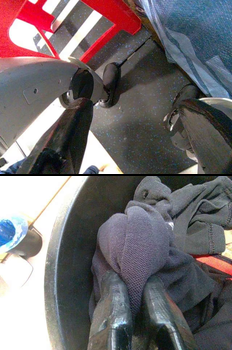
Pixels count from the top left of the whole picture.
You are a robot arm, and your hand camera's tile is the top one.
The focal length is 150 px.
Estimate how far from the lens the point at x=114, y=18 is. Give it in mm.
453 mm.

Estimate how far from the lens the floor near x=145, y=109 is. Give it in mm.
620 mm.

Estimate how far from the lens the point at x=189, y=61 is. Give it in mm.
280 mm.

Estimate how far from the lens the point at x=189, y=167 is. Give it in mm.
580 mm.

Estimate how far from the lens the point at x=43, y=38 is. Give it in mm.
624 mm.

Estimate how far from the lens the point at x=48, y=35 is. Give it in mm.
777 mm.

